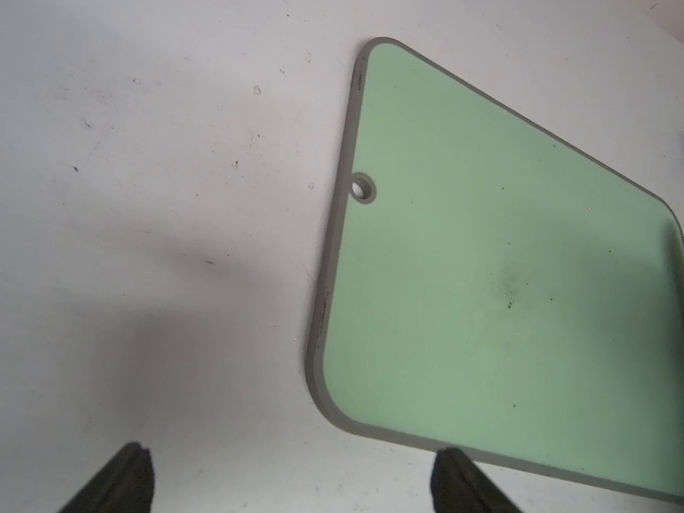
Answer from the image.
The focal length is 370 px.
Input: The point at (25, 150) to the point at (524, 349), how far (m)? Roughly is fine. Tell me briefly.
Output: Somewhere around 0.27m.
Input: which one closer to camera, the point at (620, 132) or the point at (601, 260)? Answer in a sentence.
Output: The point at (601, 260) is the nearer one.
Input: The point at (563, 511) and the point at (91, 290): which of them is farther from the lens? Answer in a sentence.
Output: The point at (563, 511) is deeper.
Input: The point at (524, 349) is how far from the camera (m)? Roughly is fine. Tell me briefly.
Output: Roughly 0.24m from the viewpoint.
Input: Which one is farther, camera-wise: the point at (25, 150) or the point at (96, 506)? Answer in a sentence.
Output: It would be the point at (25, 150).
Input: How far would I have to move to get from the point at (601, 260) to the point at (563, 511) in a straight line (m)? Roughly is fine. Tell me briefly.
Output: About 0.16m, straight-line.
